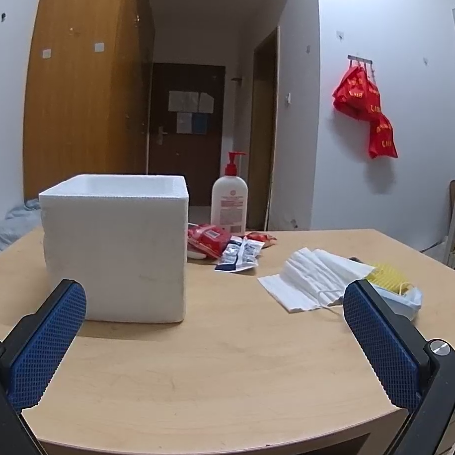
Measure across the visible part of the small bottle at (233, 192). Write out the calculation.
True span: about 7.9 cm
Edge pixels: (211, 192), (247, 193)
Span in pixels = sqrt((247 - 211)^2 + (193 - 192)^2) = 36 px
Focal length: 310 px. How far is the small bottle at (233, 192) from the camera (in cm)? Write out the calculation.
Depth = focal length * true span / span in pixels = 310 * 7.9 / 36 = 68.0 cm
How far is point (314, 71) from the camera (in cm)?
180.5
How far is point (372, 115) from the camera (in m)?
1.708
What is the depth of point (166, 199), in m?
0.325
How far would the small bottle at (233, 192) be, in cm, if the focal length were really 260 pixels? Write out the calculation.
Depth = focal length * true span / span in pixels = 260 * 7.9 / 36 = 57.1 cm
